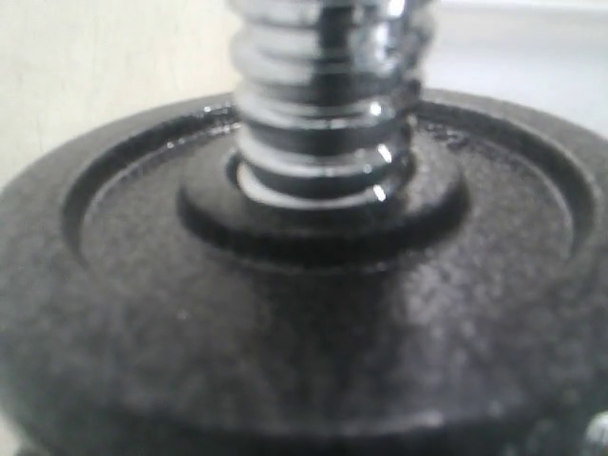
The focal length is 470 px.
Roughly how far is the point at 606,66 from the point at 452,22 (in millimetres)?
84

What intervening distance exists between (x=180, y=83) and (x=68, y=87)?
0.066 m

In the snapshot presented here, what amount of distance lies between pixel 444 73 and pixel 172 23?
0.158 metres

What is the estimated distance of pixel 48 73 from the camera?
277 mm

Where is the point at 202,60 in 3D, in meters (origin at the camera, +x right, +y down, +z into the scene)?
(-0.057, -0.085, 0.271)

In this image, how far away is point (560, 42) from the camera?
25.6cm

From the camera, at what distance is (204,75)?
270 mm

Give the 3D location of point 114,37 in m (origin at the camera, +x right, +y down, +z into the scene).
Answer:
(-0.110, -0.099, 0.276)

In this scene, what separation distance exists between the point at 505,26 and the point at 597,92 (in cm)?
6.0

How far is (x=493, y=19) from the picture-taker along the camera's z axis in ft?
0.852

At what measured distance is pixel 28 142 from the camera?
0.895 ft

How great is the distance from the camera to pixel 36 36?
0.917 feet

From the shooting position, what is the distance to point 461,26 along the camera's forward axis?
0.855 ft

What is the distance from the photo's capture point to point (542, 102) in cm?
25.4

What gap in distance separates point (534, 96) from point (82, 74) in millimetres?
255

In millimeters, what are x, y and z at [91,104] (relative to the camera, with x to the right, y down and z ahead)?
(-122, -60, 273)

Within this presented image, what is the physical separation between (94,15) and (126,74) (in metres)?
0.042

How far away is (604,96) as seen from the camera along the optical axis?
0.822 feet
